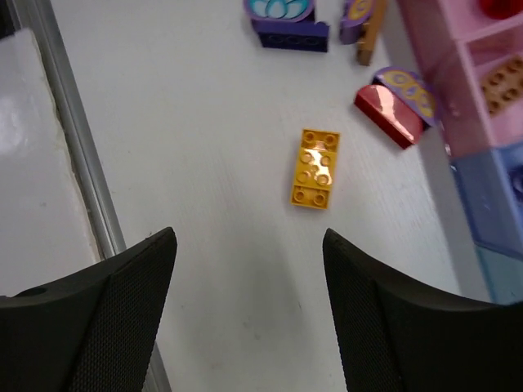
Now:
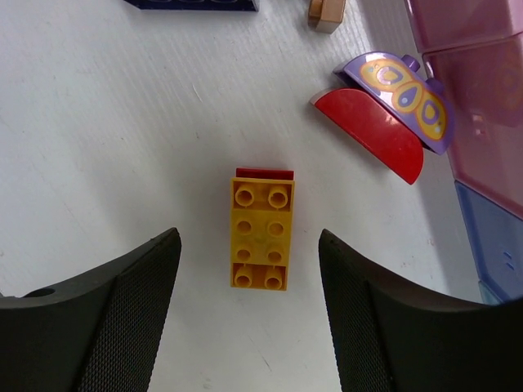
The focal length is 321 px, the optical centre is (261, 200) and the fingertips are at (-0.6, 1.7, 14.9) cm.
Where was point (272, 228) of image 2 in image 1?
[324, 159]
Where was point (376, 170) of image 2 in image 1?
[394, 149]
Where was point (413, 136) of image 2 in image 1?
[414, 114]
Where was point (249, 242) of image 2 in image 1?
[308, 168]
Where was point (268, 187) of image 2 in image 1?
[324, 133]
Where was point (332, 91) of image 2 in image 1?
[366, 86]
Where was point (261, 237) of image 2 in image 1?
[316, 165]
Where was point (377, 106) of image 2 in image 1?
[393, 95]
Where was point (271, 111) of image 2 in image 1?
[329, 107]
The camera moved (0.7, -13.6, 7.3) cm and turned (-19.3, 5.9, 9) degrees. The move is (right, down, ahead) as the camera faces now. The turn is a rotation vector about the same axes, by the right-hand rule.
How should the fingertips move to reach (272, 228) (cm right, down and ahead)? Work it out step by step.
In image 1: (324, 159)
Lens distortion: small
With the camera's turn undone = (324, 159) rotated by (19.3, -5.9, -9) degrees = (278, 33)
Parallax in y = 33 - 228 = -195 px
Pixels from centre = 33 - 200 = -167 px
Depth = (focal length * move down - pixels from centre * move ahead) / parallax = (321 * (-13.6) - (-167) * 7.3) / (-195) = (-4365.6 - (-1219.1)) / (-195) = -3146.5 / (-195) = 16.1 cm
Right of the camera = (x - centre x) * depth / focal length = (272 - 261) * 16.1 / 321 = 0.6 cm
Down from the camera = (y - centre y) * depth / focal length = (228 - 200) * 16.1 / 321 = 1.4 cm
Offset = (right, down, depth) - fingertips = (0.6, 1.4, 16.1) - (-0.6, 1.7, 14.9) = (1.2, -0.3, 1.2) cm
Would the fingertips close on that exact spot? maybe
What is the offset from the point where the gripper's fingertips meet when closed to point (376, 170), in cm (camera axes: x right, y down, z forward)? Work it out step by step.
In image 1: (394, 149)
Lens distortion: small
With the camera's turn undone = (394, 149) rotated by (19.3, -5.9, -9) degrees = (352, 11)
Parallax in y = 11 - 170 = -159 px
Pixels from centre = 11 - 200 = -189 px
Depth = (focal length * move down - pixels from centre * move ahead) / parallax = (321 * (-13.6) - (-189) * 7.3) / (-159) = (-4365.6 - (-1379.7)) / (-159) = -2985.9 / (-159) = 18.8 cm
Right of the camera = (x - centre x) * depth / focal length = (376 - 261) * 18.8 / 321 = 6.7 cm
Down from the camera = (y - centre y) * depth / focal length = (170 - 200) * 18.8 / 321 = -1.8 cm
Offset = (right, down, depth) - fingertips = (6.7, -1.8, 18.8) - (-0.6, 1.7, 14.9) = (7.3, -3.5, 3.9) cm
Would the fingertips close on that exact spot? no
